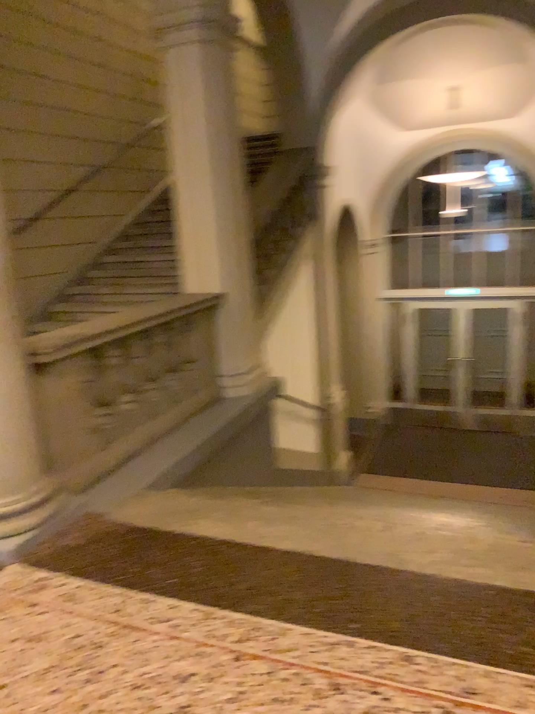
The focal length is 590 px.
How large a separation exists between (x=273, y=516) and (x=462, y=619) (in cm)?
106

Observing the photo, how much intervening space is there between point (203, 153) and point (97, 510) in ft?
9.37

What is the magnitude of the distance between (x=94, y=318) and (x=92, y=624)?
1.97 m

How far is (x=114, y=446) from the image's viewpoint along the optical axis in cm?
379

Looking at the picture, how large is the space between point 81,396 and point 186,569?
142 cm

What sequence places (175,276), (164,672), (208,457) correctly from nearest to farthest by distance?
(164,672)
(208,457)
(175,276)

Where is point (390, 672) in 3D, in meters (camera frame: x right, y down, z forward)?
(0.40, 1.05, 1.91)

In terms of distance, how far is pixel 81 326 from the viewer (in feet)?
11.5

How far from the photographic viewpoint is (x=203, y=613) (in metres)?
2.24

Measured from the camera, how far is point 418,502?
310 cm

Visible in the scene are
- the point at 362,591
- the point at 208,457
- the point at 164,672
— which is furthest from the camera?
the point at 208,457

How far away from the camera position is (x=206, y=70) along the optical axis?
4.57 meters

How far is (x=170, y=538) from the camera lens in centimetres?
279

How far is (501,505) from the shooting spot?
2.99 m

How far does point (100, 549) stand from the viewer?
8.97 feet

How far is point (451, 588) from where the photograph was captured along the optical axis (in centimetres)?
230

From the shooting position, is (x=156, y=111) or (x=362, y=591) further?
(x=156, y=111)

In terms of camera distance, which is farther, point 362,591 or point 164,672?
point 362,591

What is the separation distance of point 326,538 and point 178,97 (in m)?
3.47

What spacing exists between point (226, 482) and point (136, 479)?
847 millimetres

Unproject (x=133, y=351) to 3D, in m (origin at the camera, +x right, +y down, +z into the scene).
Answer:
(-0.92, 0.02, 4.11)

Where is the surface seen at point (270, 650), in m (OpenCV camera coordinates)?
(0.01, 1.04, 2.04)
